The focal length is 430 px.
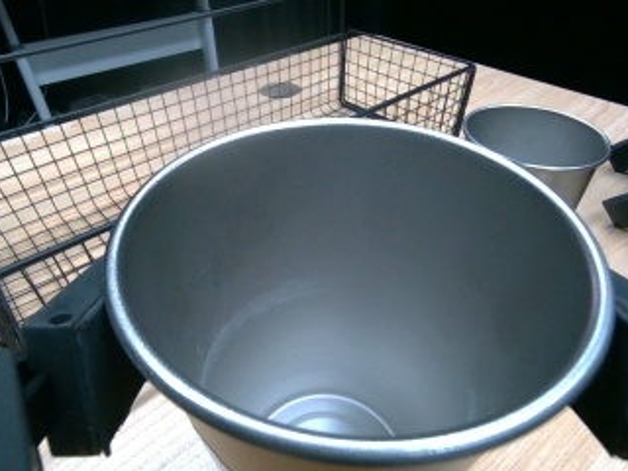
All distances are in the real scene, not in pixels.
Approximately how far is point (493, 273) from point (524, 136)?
0.748ft

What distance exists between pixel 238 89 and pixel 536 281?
0.48 m

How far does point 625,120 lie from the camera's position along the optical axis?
0.45m

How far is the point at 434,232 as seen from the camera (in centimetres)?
10.3

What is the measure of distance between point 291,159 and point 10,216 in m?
0.32

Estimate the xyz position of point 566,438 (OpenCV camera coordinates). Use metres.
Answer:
(0.116, 0.094, 0.201)

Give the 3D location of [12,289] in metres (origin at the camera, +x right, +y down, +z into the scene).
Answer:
(-0.191, 0.034, 0.260)

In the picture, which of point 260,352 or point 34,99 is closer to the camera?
point 260,352

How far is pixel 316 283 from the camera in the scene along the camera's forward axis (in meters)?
0.13

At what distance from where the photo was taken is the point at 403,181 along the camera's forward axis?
10.2cm

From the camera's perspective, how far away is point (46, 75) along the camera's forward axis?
150.7cm

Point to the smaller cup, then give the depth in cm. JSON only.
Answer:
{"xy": [534, 148], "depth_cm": 28.7}

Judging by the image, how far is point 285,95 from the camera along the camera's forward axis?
0.49m

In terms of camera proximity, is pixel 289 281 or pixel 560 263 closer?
pixel 560 263

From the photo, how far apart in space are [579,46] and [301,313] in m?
1.20

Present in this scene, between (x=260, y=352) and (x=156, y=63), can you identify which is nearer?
(x=260, y=352)

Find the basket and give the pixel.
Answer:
(26, 197)

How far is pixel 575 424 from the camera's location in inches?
8.11

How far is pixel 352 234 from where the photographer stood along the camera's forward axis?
11.7 centimetres
